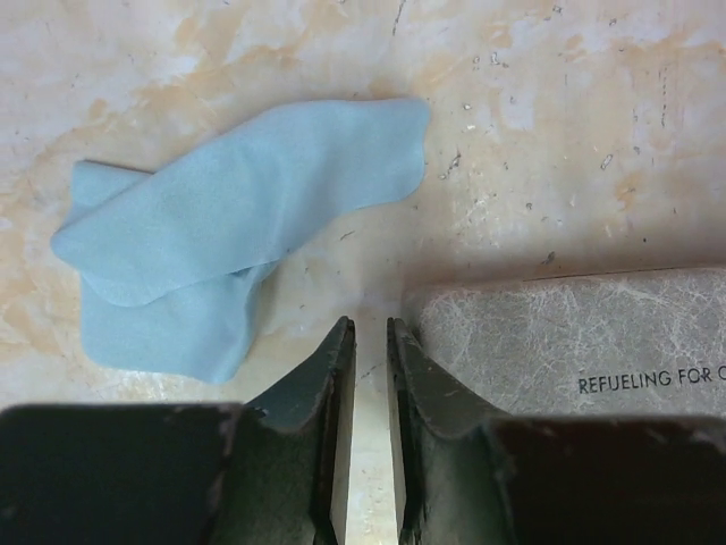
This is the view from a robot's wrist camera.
How far do you reckon the point at [694, 283] is from the point at [264, 399] (inches)?
Answer: About 5.5 inches.
Tell me if the point at [494, 231] is nearer to the camera than 10 inches. Reply YES or NO.
Answer: YES.
I need to know which of the point at [355, 240] and the point at [264, 399] is farther from the camera.
Answer: The point at [355, 240].
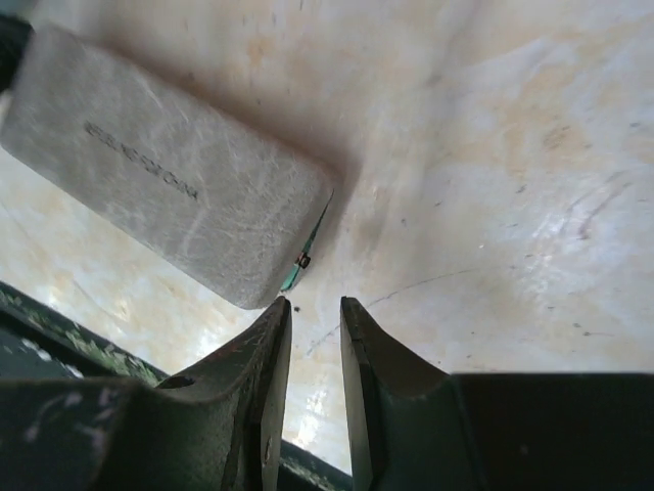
How far do you reckon the point at [78, 158] is from the point at [180, 136] (inches)?
Answer: About 2.4 inches.
Tell me if the point at [514, 365] is nearer to the camera than 12 inches. Reply YES or NO.
Answer: YES.
I need to know which of the point at [78, 158] and the point at [603, 179] is farther from the camera.
Answer: The point at [78, 158].
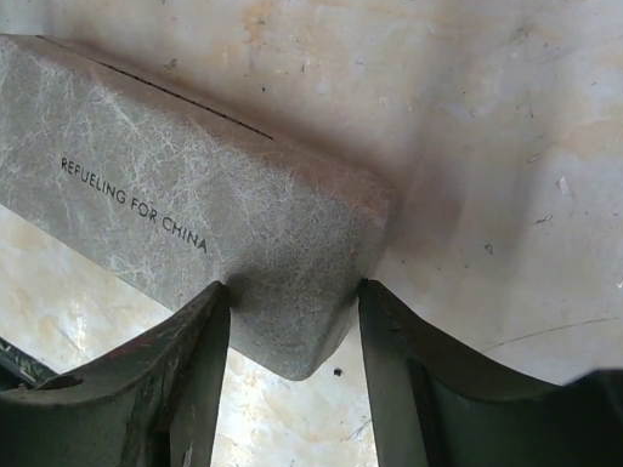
How far do you reckon the point at [242, 176] is from the point at [139, 134] (inches)?
Answer: About 1.6 inches.
Tell me if the point at [139, 134] is nearer to the camera than 4.3 inches. Reply YES or NO.
Answer: NO.
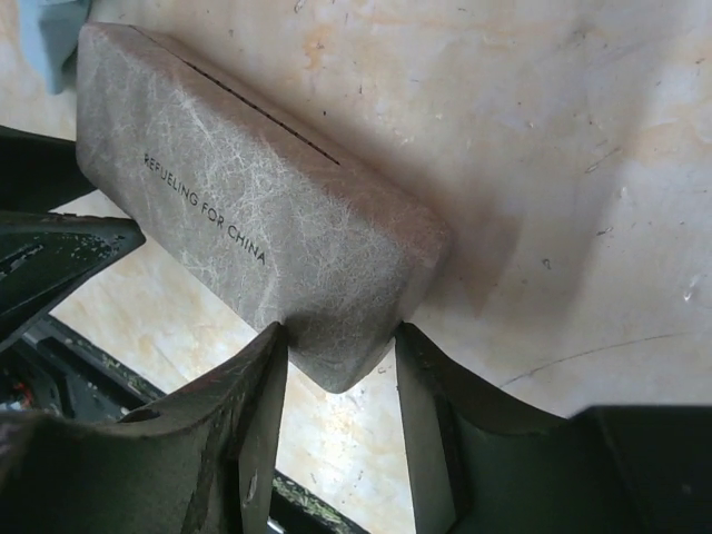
How far do you reckon the point at [516, 248] is from the point at [415, 393] (inches)?
Answer: About 2.3 inches.
Tell me if the point at [415, 393] is nearer to the camera than 2 inches. Reply YES or NO.
Answer: NO.
